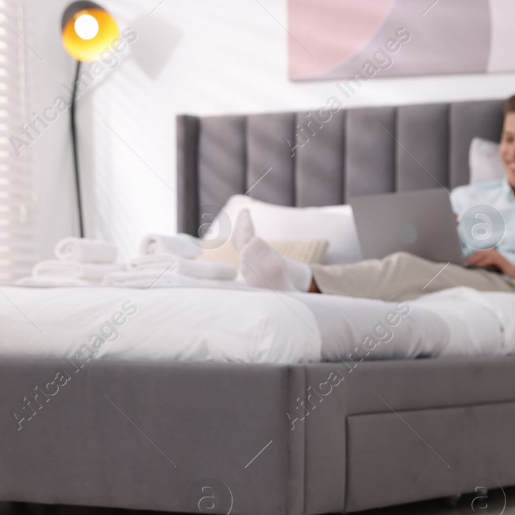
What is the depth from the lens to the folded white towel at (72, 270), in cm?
302.3
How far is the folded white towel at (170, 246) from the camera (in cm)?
318.8
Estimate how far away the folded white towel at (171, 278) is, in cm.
279.5
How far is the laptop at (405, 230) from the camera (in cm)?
362.5
